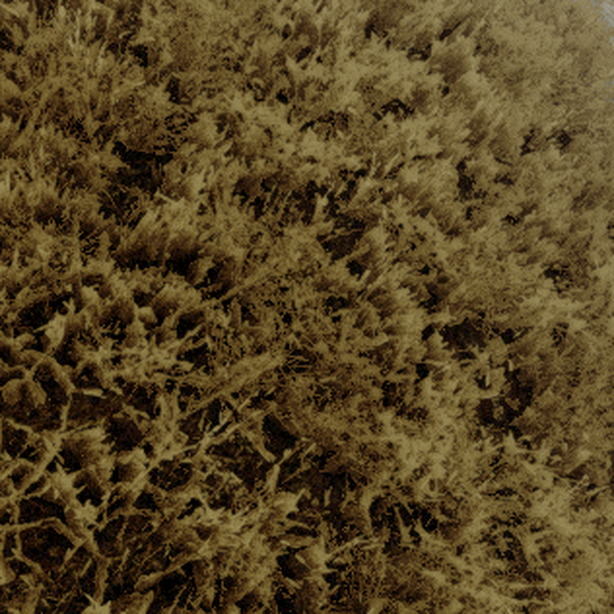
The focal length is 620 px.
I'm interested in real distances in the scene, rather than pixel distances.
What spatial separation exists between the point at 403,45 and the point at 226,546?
3809mm

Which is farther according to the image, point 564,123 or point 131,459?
point 564,123

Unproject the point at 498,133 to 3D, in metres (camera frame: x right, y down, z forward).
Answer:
(1.59, -1.44, 4.83)

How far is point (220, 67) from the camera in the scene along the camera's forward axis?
3527 mm

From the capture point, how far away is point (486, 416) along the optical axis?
13.1ft

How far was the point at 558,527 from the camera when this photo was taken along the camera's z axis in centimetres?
322

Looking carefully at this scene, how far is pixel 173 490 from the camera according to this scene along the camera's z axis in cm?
299

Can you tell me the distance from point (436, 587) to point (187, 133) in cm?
242

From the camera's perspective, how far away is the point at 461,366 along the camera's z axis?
13.3 feet

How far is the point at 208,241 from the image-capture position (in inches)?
127

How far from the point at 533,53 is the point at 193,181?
3.13 m

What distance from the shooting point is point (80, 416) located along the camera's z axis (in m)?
3.01

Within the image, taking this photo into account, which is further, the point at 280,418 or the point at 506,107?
the point at 506,107

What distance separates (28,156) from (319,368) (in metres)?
1.72

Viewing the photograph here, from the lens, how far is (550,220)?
4.60 meters

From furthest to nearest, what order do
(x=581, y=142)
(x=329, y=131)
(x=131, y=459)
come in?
(x=581, y=142) → (x=329, y=131) → (x=131, y=459)

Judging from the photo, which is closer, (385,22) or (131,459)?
(131,459)

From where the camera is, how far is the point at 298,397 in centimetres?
312

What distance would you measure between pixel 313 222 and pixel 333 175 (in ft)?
1.22

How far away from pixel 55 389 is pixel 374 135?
7.66 feet

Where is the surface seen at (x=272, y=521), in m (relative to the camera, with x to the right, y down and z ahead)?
(-0.13, 0.96, 3.03)

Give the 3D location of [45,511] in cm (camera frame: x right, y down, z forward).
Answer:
(-104, 81, 284)

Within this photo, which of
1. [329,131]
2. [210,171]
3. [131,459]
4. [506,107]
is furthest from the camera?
[506,107]
